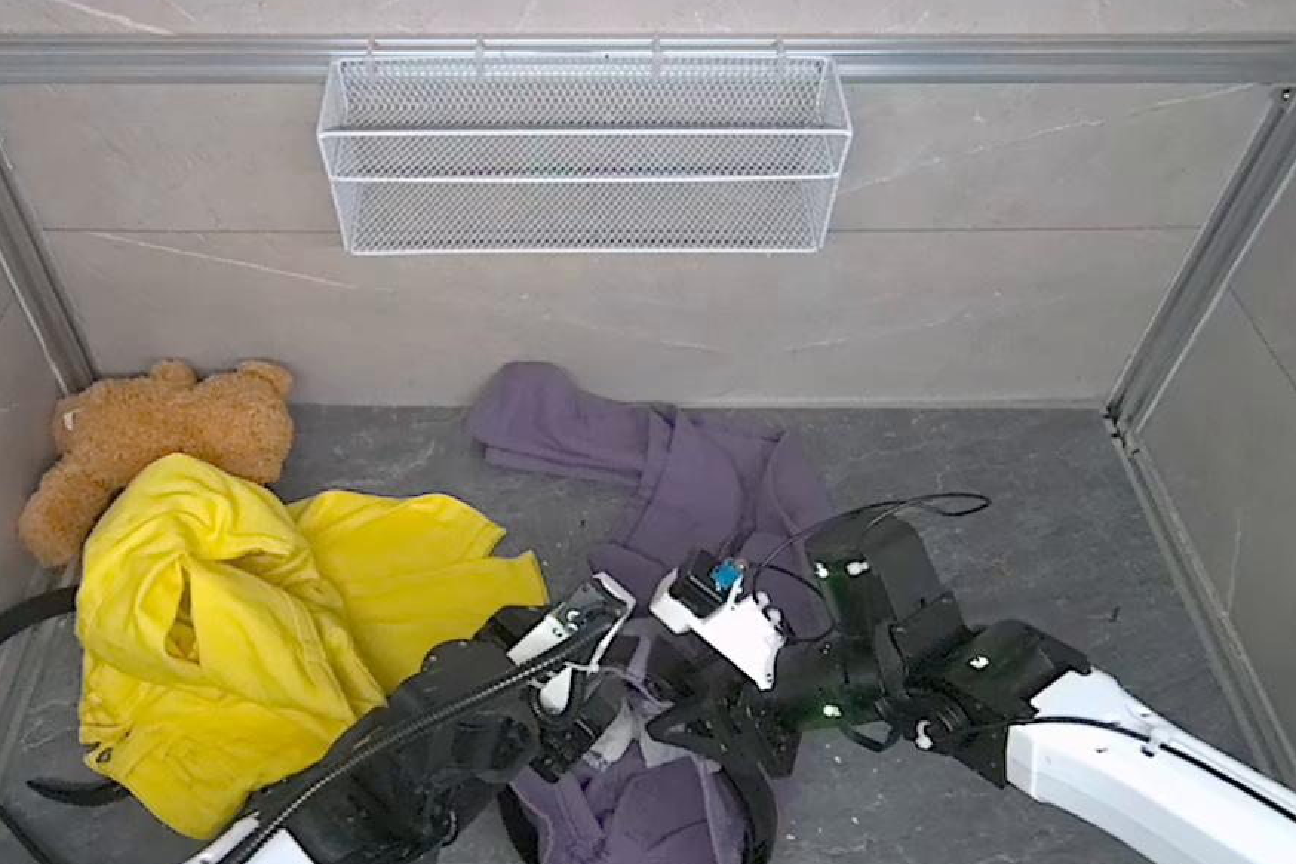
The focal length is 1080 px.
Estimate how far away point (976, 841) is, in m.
0.919
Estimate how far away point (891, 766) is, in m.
0.957
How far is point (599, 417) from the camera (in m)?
1.203
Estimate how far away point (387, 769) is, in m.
0.599
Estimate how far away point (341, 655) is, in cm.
92.3
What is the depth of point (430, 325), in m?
1.175
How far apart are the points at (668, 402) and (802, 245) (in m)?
0.276
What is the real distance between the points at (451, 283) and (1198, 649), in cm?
83.8
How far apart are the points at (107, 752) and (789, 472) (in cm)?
71.7
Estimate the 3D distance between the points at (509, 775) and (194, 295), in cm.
72.4
